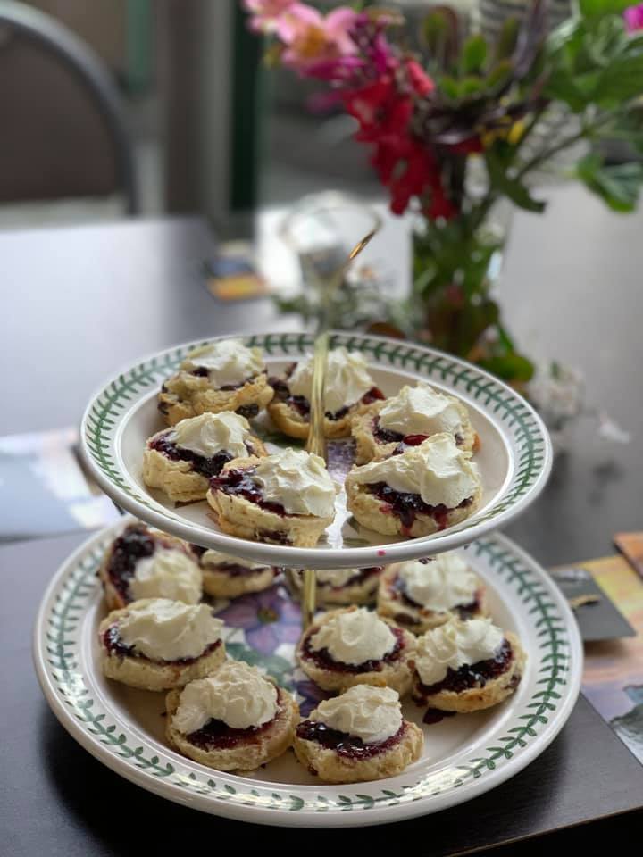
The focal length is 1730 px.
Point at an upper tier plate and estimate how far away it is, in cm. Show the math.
Pixel: (342, 540)
Edge pixels: (85, 447), (549, 451)
Span in the image = √((549 - 85)² + (451 - 447)²) = 464 px
Actual span ≈ 21.8 cm
Distance = focal length × actual span / span in the image = 1730 × 21.8 / 464 = 81.3 cm
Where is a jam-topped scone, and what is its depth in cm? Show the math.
Pixel: (231, 719)
Edge pixels: (167, 719), (298, 718)
Span in the image = √((298 - 167)² + (719 - 718)²) = 131 px
Actual span ≈ 6.2 cm
Distance = focal length × actual span / span in the image = 1730 × 6.2 / 131 = 81.9 cm
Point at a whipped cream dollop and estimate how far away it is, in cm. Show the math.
Pixel: (426, 472)
Edge pixels: (352, 470), (479, 474)
Span in the image = √((479 - 352)² + (474 - 470)²) = 127 px
Actual span ≈ 5.7 cm
Distance = focal length × actual span / span in the image = 1730 × 5.7 / 127 = 77.6 cm
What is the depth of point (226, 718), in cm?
82.1
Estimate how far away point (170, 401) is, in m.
0.83
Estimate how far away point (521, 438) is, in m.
0.81
